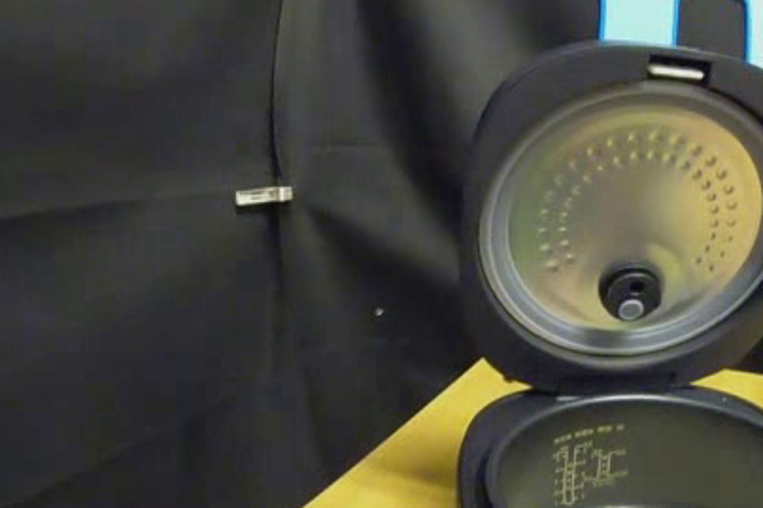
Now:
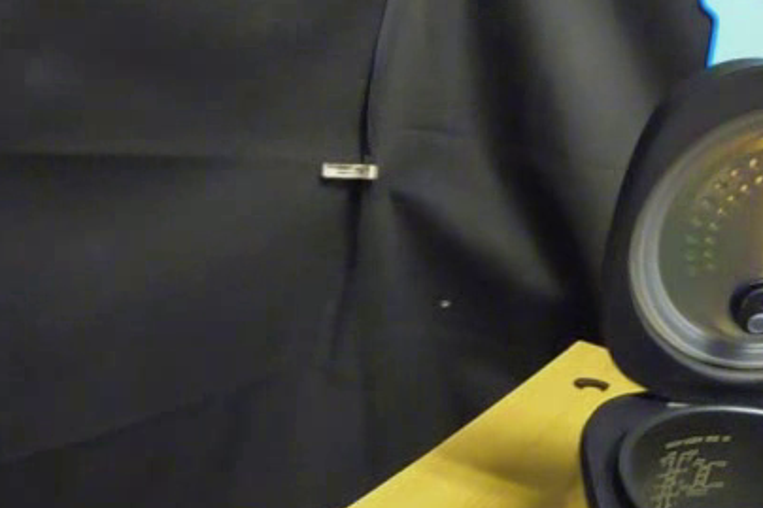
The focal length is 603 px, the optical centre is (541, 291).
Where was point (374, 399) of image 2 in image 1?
[326, 412]
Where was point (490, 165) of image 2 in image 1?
[399, 170]
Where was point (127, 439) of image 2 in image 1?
[93, 479]
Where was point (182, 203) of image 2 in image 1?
[104, 247]
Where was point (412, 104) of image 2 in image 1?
[317, 120]
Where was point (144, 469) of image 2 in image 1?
[114, 506]
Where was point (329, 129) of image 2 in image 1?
[238, 156]
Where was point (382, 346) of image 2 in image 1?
[324, 360]
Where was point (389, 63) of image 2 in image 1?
[289, 82]
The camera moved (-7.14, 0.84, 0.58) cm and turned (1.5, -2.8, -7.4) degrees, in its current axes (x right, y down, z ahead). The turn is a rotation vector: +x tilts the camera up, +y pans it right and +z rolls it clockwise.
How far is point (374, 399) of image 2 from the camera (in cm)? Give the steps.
Match in image 1: (326, 412)
Lens distortion: too large to triangulate
Depth by eye: about 101.6 cm
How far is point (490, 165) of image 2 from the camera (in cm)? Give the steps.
Match in image 1: (399, 170)
Lens distortion: too large to triangulate
Depth by eye: about 95.0 cm
